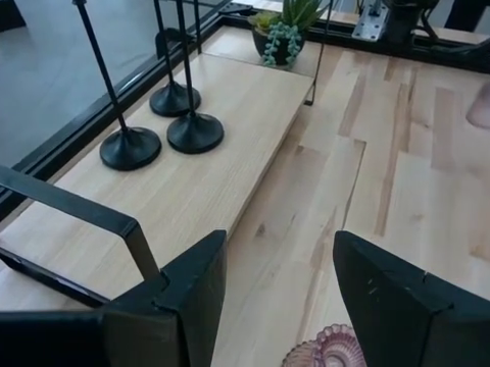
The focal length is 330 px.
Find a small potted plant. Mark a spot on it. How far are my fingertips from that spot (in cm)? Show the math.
Where the fingertips would meet: pixel (281, 247), depth ≈ 11.0 cm
Small potted plant: pixel (280, 30), depth ≈ 55.2 cm
Forward = object depth - fingertip depth = 55.2 - 11.0 = 44.2 cm
Right of the fingertips ≈ 3.9 cm
Down from the fingertips ≈ -28.7 cm
Total distance = √(forward² + right² + down²) = √(44.2² + 3.9² + (-28.7)²) = 52.8 cm
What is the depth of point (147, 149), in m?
0.385
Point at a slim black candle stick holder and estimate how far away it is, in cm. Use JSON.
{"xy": [130, 149], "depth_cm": 37.9}
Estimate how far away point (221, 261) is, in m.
0.091
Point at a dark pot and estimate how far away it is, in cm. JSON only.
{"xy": [261, 40], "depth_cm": 57.8}
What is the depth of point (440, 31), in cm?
71.7
